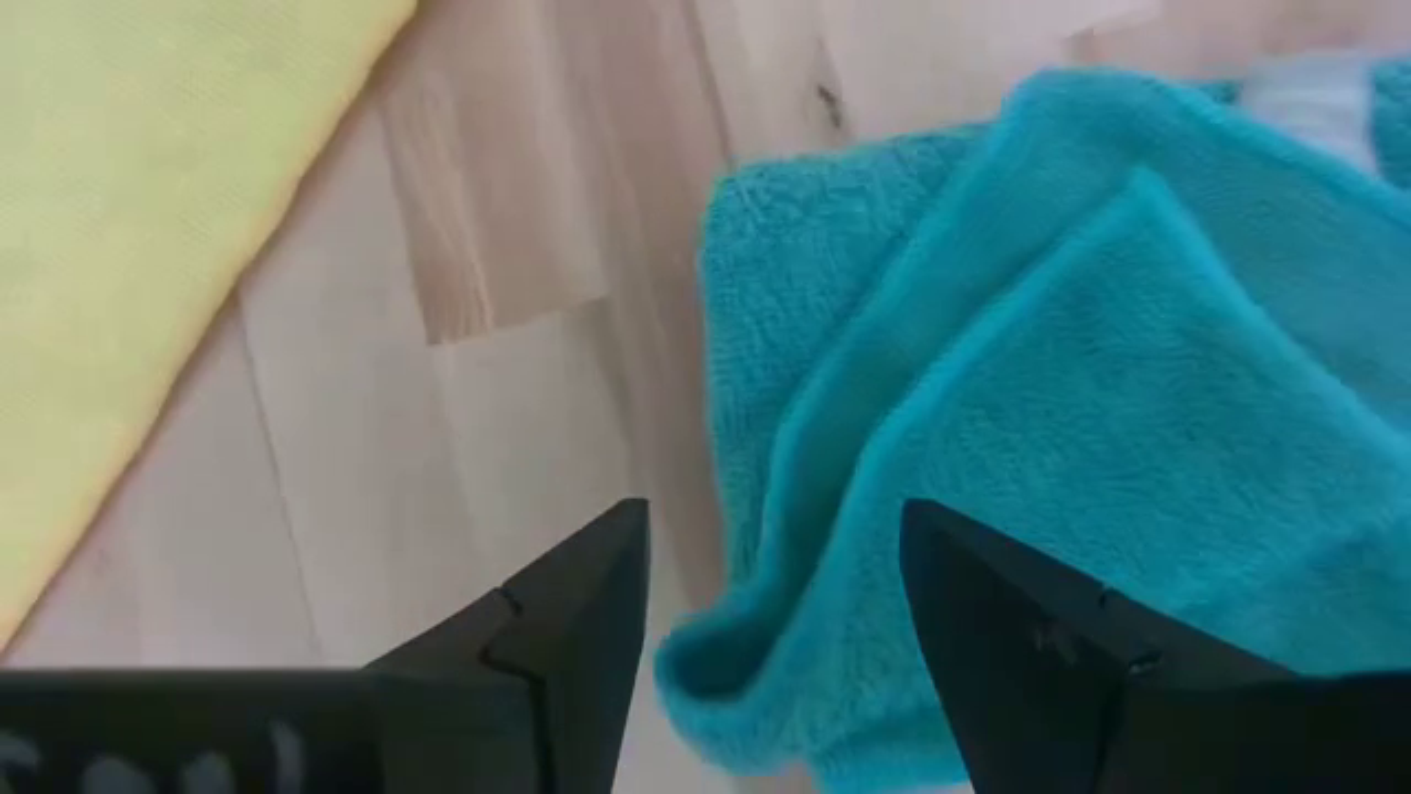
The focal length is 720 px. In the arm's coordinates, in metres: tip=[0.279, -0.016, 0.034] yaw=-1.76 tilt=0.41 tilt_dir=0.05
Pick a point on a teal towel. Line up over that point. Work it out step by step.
Teal towel: pixel (1061, 307)
Spot straight below the gripper: (779, 506)
Error right in the picture ≈ 0.051 m
Error up in the picture ≈ 0.036 m
Picture right, in the arm's axes = (cos(yaw), sin(yaw)) = (cos(-1.76), sin(-1.76)) = (-0.188, -0.982)
Picture up, in the arm's axes = (-sin(yaw), cos(yaw)) = (0.982, -0.188)
Move = error right × picture right + error up × picture up = 0.051 × (-0.188, -0.982) + 0.036 × (0.982, -0.188) = (0.026, -0.057) m
Goal = tip + move = (0.279, -0.016) + (0.026, -0.057) = (0.305, -0.073) m
Length of the move = √(0.026² + (-0.057)²) = 0.063 m
Already lined up (within 0.02 m)? 0.063 ≥ 0.02, so no
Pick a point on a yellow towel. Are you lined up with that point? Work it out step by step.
Yellow towel: pixel (173, 98)
Spot straight below the gripper: (779, 506)
Error right in the picture ≈ -0.143 m
Error up in the picture ≈ 0.094 m
Picture right, in the arm's axes = (cos(yaw), sin(yaw)) = (cos(-1.76), sin(-1.76)) = (-0.188, -0.982)
Picture up, in the arm's axes = (-sin(yaw), cos(yaw)) = (0.982, -0.188)
Move = error right × picture right + error up × picture up = -0.143 × (-0.188, -0.982) + 0.094 × (0.982, -0.188) = (0.119, 0.123) m
Goal = tip + move = (0.279, -0.016) + (0.119, 0.123) = (0.398, 0.107) m
Length of the move = √(0.119² + 0.123²) = 0.171 m
Lined up (within 0.02 m)? 0.171 ≥ 0.02, so no
